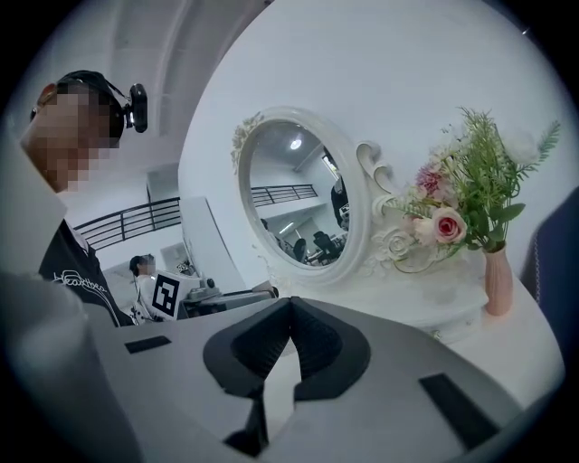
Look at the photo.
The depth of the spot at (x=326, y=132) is 28.4 cm.
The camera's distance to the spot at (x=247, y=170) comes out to 59.5 cm.
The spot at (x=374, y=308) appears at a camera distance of 32.6 cm.
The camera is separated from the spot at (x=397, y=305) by 27.6 cm.
